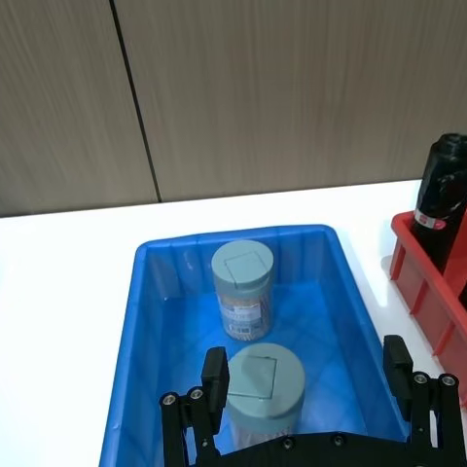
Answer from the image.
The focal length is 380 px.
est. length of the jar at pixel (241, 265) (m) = 0.08
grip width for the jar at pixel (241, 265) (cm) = 4
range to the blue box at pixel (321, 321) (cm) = 35
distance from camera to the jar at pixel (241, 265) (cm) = 30
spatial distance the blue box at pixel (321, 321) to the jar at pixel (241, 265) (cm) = 10
